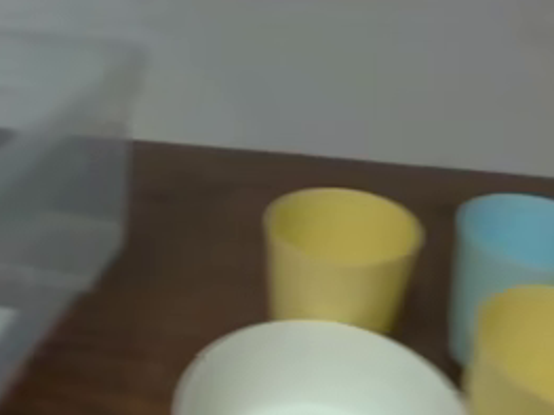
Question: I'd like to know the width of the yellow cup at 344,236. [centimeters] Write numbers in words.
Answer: Seven centimetres

